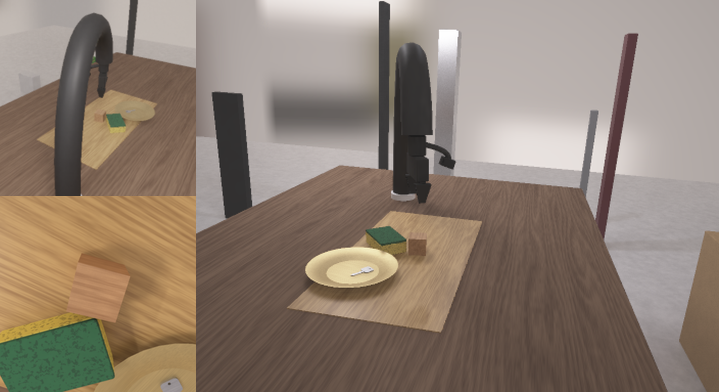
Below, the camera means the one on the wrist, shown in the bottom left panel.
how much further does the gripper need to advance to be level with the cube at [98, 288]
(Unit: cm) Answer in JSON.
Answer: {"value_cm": 10.6}
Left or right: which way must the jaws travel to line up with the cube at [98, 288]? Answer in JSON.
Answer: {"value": "left"}
